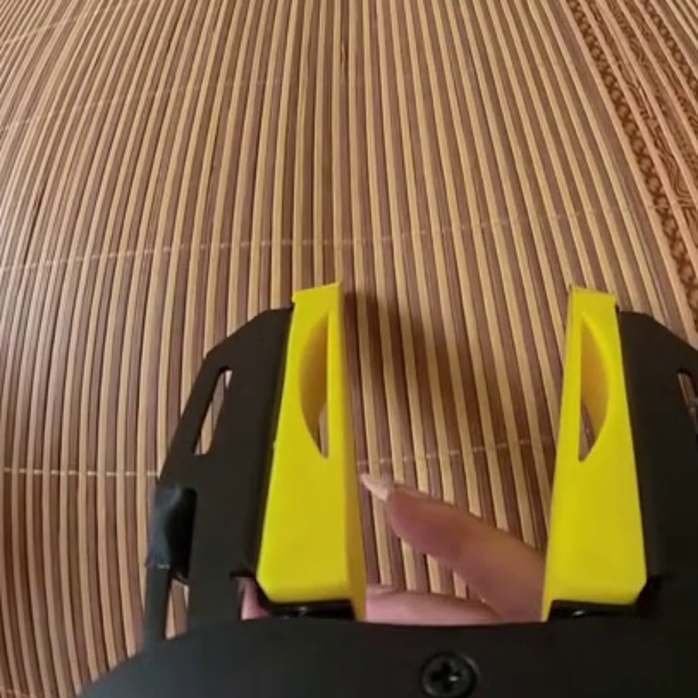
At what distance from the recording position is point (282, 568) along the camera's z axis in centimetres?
7.0

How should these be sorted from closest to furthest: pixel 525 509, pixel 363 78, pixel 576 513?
pixel 576 513 → pixel 525 509 → pixel 363 78

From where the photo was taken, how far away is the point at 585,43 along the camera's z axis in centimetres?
17.7

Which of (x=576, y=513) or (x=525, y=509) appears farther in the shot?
(x=525, y=509)

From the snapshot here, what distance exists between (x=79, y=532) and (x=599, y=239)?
0.679ft

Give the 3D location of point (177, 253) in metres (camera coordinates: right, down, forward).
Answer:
(-0.064, -0.034, 0.173)

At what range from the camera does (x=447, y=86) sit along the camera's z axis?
17.8 centimetres

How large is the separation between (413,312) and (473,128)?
3.17 inches

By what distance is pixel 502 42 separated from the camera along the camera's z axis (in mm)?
182

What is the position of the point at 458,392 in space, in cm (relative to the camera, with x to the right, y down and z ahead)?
(3.3, 1.4, 14.4)

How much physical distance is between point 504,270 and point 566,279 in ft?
0.070

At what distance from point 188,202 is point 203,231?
0.052ft

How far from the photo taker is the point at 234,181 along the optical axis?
17.7cm

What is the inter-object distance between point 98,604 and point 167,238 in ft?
0.427

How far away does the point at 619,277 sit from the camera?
0.146 metres

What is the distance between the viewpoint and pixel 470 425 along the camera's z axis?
0.141 metres

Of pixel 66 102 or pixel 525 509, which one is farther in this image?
pixel 66 102

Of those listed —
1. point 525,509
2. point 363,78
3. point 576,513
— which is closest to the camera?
point 576,513

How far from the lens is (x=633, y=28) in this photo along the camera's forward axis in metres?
0.177

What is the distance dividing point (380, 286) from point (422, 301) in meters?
0.015

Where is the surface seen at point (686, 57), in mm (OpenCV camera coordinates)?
(160, -143, 169)

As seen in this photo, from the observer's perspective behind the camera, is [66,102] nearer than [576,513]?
No

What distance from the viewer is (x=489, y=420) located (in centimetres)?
14.1
